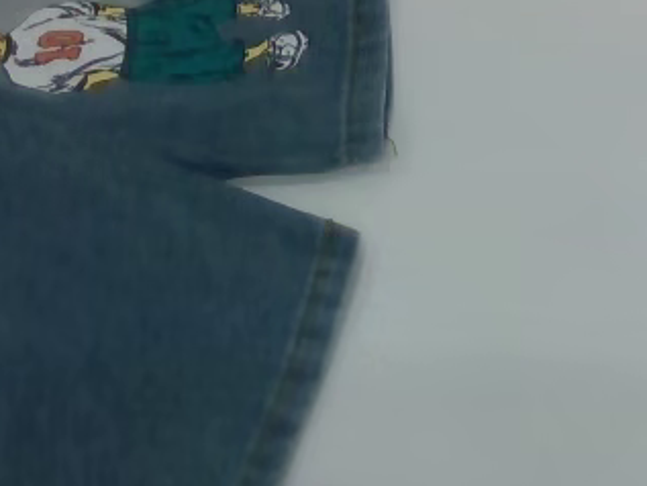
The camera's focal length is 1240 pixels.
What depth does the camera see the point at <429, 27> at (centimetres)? Roughly 60.3 centimeters.
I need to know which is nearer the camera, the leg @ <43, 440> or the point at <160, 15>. The leg @ <43, 440>.
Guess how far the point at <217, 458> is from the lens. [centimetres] Roughly 47.7 centimeters.
